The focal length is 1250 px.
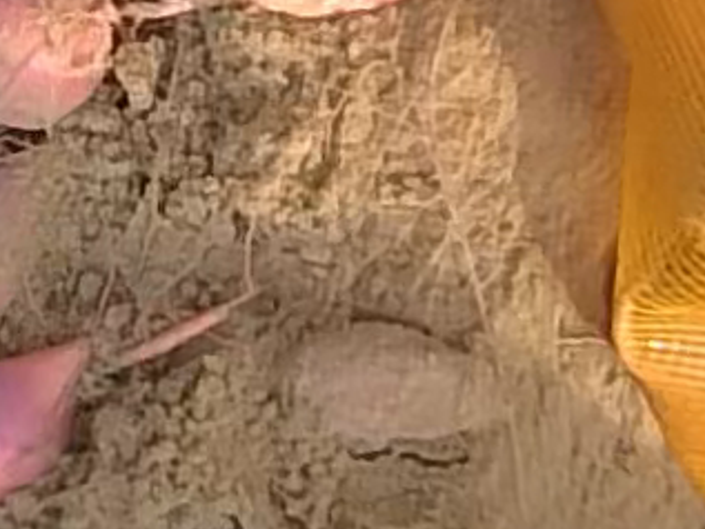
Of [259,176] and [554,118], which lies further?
[554,118]

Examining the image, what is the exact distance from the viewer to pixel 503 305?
0.48 m

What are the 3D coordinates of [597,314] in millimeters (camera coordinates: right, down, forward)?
(90, 19, 501)

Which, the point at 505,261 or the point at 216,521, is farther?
the point at 505,261

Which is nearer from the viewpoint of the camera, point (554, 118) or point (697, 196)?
point (697, 196)

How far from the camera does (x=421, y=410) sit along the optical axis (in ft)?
1.44

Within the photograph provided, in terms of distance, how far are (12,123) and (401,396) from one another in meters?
0.18

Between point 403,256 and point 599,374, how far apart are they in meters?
0.09

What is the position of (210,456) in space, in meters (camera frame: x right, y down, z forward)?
(-0.047, 0.064, 0.415)

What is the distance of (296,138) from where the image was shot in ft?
1.47

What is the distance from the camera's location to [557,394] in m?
0.49

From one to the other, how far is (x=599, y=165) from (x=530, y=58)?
50 millimetres

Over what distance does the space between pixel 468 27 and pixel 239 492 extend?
0.626 feet

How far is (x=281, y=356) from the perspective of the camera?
0.44m

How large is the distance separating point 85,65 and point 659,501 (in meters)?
0.28

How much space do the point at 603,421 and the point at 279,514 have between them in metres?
0.14

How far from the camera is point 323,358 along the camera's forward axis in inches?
16.96

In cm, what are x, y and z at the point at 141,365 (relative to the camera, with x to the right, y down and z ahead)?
(-7.5, 3.6, 44.1)

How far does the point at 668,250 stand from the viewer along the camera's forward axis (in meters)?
0.45

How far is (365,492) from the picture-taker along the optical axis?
0.46 m

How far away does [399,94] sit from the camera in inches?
18.40
